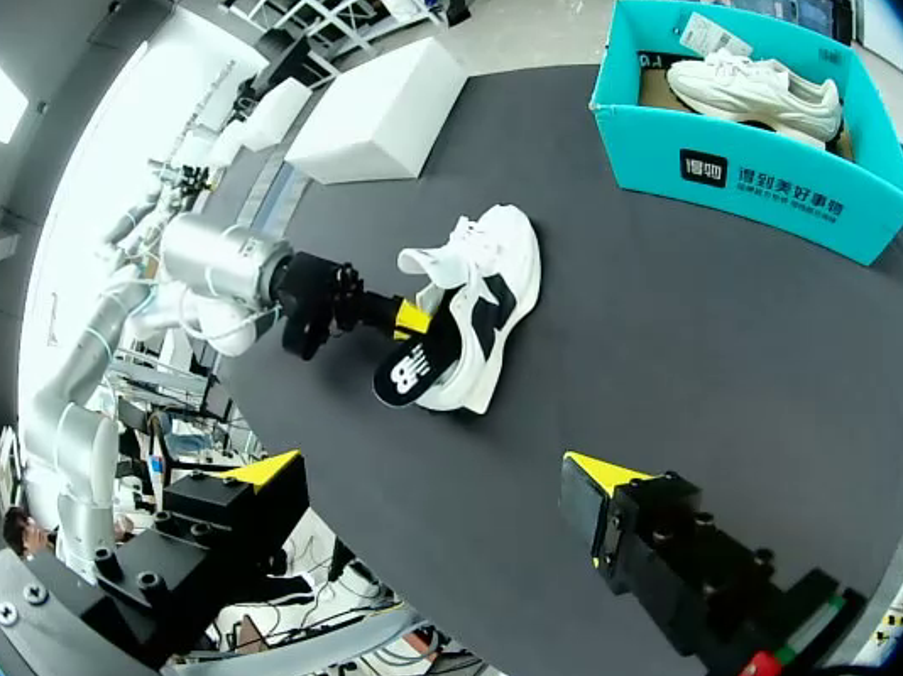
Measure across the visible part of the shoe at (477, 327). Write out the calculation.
Physical span: about 24.6 cm
Endpoints: (463, 218), (488, 406)
Apparent span = sqrt((488 - 463)^2 + (406 - 218)^2) = 190 px
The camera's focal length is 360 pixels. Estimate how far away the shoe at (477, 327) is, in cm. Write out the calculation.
Distance from the camera = focal length * physical span / apparent span = 360 * 24.6 / 190 = 46.6 cm
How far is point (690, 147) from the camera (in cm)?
26.5
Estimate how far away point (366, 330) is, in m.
0.63
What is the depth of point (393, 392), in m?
0.39
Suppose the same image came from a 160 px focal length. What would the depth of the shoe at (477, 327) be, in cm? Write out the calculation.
Distance from the camera = focal length * physical span / apparent span = 160 * 24.6 / 190 = 20.7 cm
